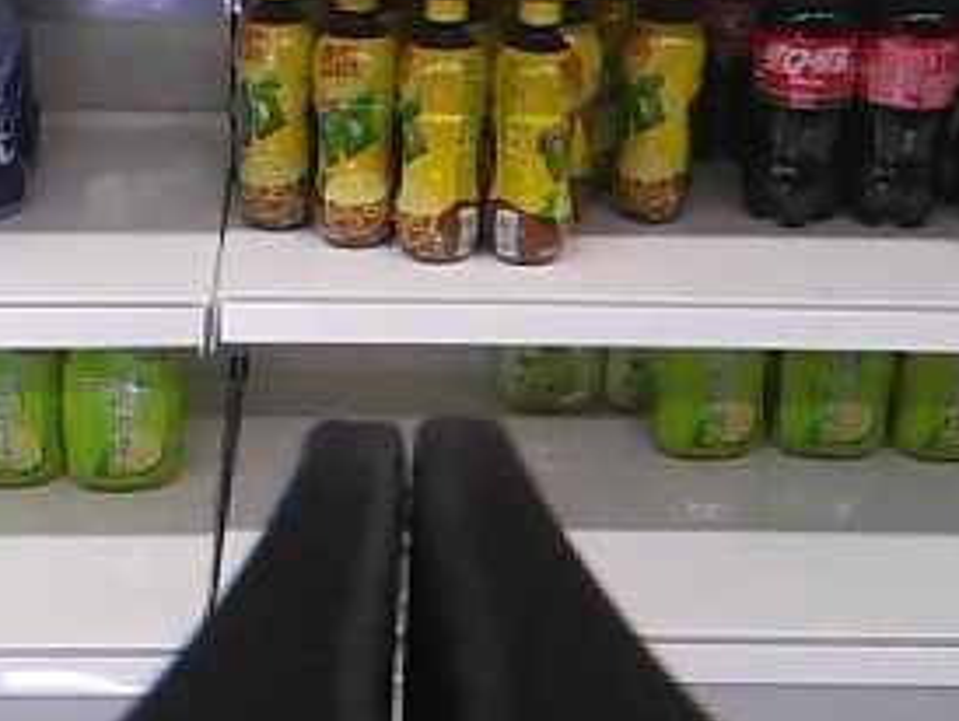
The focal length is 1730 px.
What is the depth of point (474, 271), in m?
1.295
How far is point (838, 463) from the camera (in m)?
1.516
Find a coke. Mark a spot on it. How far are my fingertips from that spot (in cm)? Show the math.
Where the fingertips would meet: at (406, 546), depth ~ 12.0 cm
Coke: at (806, 47), depth ~ 132.5 cm
Ahead = object depth - fingertip depth = 132.5 - 12.0 = 120.5 cm
Right of the fingertips ~ 30.7 cm
Down from the fingertips ~ -8.1 cm
Straight-line distance = sqrt(ahead**2 + right**2 + down**2) = sqrt(120.5**2 + 30.7**2 + (-8.1)**2) = 124.6 cm
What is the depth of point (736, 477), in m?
1.496
